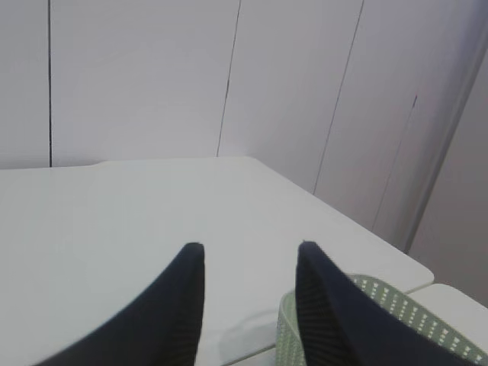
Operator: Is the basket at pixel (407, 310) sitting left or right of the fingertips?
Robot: right
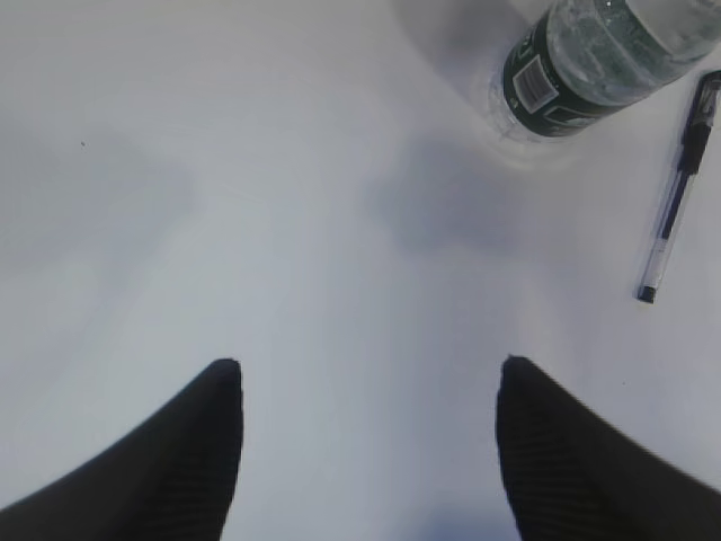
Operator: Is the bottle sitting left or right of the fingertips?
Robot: right
